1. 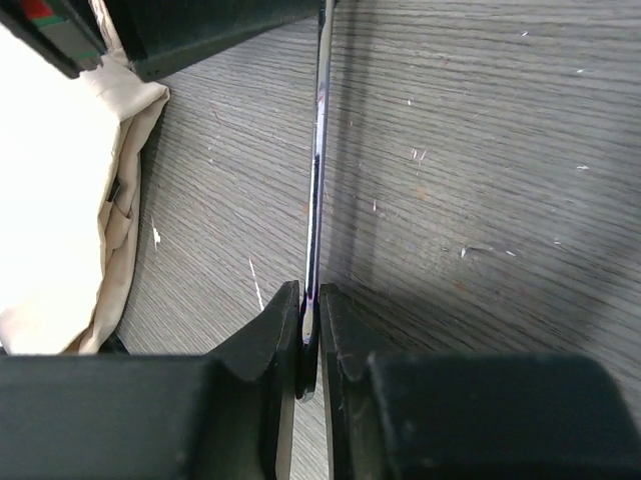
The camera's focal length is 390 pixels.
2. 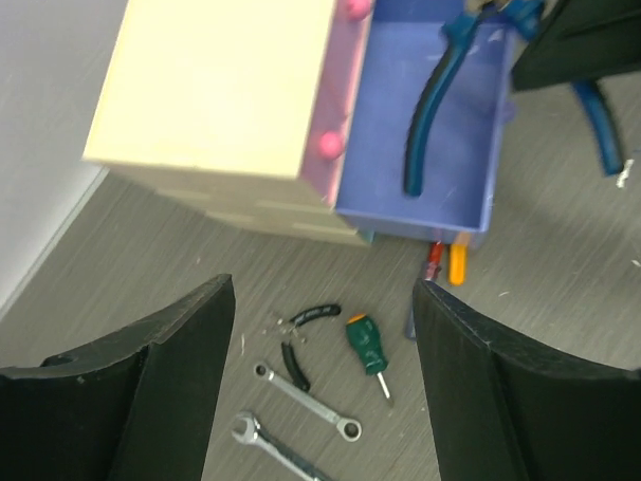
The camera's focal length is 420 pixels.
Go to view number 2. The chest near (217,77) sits 0.279 metres from the camera.
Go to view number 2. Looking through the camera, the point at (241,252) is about 0.515 metres away.
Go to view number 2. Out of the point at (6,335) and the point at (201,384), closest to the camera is the point at (201,384).
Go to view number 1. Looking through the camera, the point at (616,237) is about 0.091 metres away.
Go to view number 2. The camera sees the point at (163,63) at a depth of 0.294 metres.
